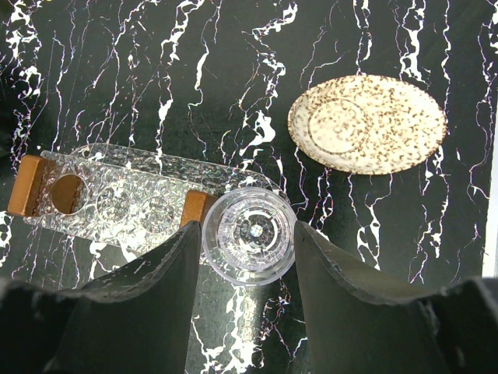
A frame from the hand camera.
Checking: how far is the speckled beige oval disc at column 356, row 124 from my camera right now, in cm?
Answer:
34.8 centimetres
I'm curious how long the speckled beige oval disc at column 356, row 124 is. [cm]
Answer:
17.5 centimetres
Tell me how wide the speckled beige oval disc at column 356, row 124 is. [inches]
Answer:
4.6 inches
